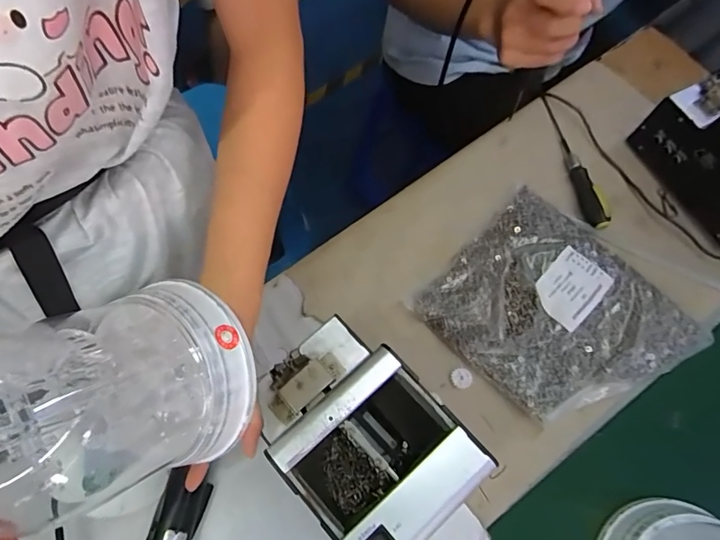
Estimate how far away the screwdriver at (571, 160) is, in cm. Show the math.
Edges: (542, 98), (607, 225)
Physical span across the line of sight ≈ 17.4 cm
Span in pixels = √((607 − 542)² + (225 − 98)²) = 143 px
Focal length ≈ 470 px
Distance = focal length × physical span ÷ span in pixels = 470 × 17.4 ÷ 143 = 57.2 cm
